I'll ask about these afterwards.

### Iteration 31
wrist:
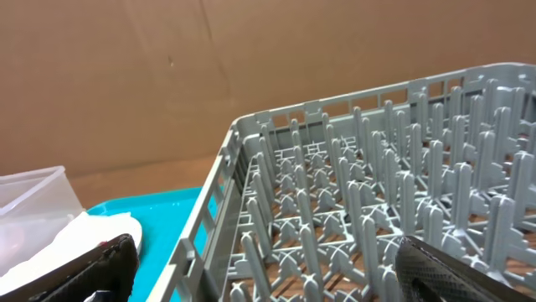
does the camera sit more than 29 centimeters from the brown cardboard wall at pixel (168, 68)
Yes

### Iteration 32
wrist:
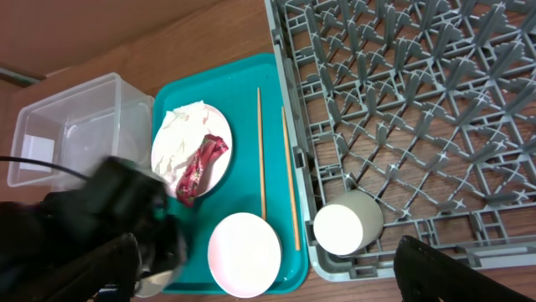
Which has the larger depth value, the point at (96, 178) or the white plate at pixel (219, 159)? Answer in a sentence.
From the camera's viewpoint, the farther of the point at (96, 178) and the white plate at pixel (219, 159) is the white plate at pixel (219, 159).
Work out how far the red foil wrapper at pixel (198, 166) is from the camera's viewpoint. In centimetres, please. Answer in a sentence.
The distance between the camera and the red foil wrapper at pixel (198, 166) comes out to 47.4 centimeters.
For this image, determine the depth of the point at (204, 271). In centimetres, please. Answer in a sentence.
The estimated depth of the point at (204, 271) from the camera is 46.8 centimeters.

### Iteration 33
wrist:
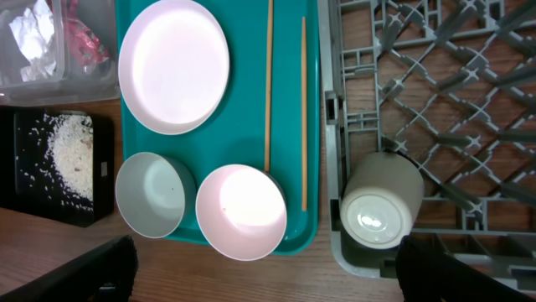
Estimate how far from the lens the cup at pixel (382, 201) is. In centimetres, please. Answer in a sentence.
Relative to the camera, the cup at pixel (382, 201) sits at a depth of 21.6 centimeters.
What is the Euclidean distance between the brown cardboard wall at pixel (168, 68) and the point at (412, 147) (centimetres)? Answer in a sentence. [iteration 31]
The brown cardboard wall at pixel (168, 68) and the point at (412, 147) are 49.8 centimeters apart.

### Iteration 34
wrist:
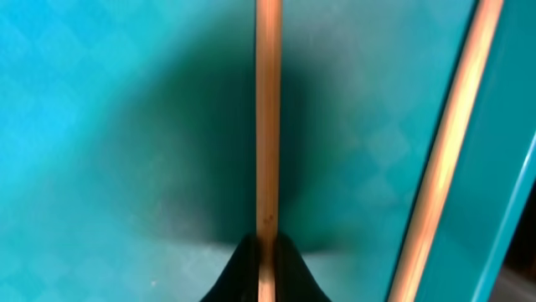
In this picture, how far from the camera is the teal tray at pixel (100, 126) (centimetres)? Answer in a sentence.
The teal tray at pixel (100, 126) appears at a camera distance of 8.5 centimeters.
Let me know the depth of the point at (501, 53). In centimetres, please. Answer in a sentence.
From the lens, the point at (501, 53) is about 8.0 centimeters away.
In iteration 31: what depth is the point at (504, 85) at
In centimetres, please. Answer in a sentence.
From where the picture was taken, the point at (504, 85) is about 45.1 centimeters away.

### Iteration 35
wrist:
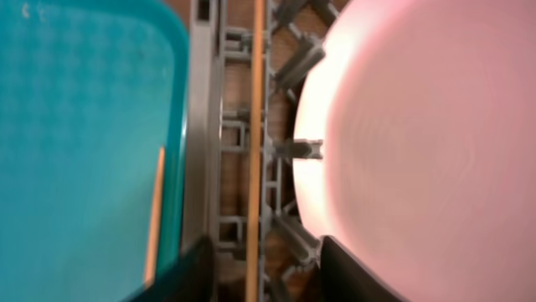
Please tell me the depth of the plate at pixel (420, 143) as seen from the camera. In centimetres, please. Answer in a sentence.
The distance between the lens and the plate at pixel (420, 143) is 21.5 centimeters.
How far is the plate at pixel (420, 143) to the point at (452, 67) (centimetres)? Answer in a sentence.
The distance from the plate at pixel (420, 143) to the point at (452, 67) is 6.0 centimeters.
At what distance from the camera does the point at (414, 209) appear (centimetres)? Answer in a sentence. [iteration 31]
The depth of the point at (414, 209) is 28.4 centimeters.
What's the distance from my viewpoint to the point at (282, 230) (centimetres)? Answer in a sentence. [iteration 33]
The point at (282, 230) lies at roughly 31.6 centimeters from the camera.
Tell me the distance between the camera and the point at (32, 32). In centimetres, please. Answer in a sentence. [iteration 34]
By my estimate, the point at (32, 32) is 8.0 centimeters from the camera.
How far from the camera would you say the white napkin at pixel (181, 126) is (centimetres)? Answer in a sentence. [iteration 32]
The white napkin at pixel (181, 126) is at a depth of 54.2 centimeters.
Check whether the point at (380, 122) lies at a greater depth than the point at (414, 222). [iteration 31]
Yes
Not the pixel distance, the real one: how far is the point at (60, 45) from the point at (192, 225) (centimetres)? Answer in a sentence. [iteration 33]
The distance of the point at (60, 45) from the point at (192, 225) is about 29.3 centimeters.
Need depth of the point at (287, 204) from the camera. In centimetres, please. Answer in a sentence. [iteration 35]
The camera is separated from the point at (287, 204) by 21.8 centimeters.
